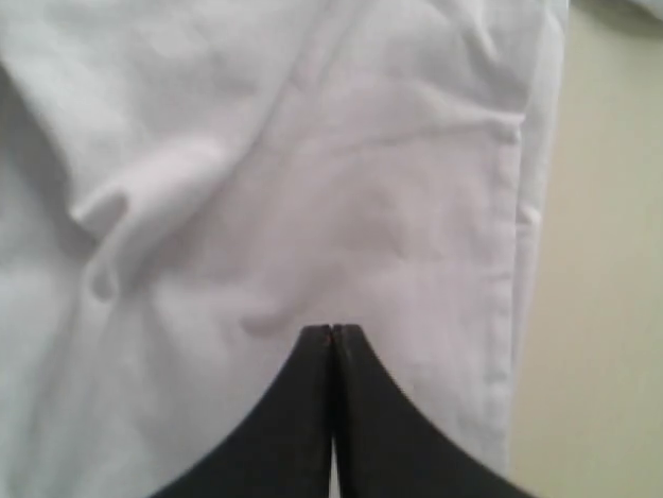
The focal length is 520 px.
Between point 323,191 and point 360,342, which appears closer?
point 360,342

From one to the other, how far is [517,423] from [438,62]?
0.15m

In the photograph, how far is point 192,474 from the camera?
2.57 inches

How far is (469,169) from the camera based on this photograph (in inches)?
7.58

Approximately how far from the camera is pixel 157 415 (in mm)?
160

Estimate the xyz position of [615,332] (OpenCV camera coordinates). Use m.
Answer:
(0.123, 0.036, 0.232)

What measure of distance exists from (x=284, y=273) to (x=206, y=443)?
0.06 m

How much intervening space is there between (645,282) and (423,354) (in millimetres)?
117

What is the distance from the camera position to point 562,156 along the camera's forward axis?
0.703ft

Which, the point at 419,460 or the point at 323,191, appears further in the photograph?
the point at 323,191

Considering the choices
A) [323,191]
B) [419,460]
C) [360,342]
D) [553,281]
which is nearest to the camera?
[419,460]

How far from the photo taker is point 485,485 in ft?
0.20

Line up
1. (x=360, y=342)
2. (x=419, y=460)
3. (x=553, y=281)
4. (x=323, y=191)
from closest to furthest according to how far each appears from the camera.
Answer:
(x=419, y=460) → (x=360, y=342) → (x=323, y=191) → (x=553, y=281)

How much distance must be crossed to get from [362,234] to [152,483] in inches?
4.00

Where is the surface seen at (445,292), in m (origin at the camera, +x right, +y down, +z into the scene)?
(0.041, 0.016, 0.192)

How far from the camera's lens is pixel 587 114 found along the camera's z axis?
0.21m

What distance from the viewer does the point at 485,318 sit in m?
0.20

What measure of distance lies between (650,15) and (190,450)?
24.8 centimetres

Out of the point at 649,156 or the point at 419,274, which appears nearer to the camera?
the point at 419,274

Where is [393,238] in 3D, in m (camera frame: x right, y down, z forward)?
(0.022, -0.004, 0.187)

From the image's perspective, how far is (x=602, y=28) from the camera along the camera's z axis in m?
0.21

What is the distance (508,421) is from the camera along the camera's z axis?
0.21 m

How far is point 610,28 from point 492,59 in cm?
6.9
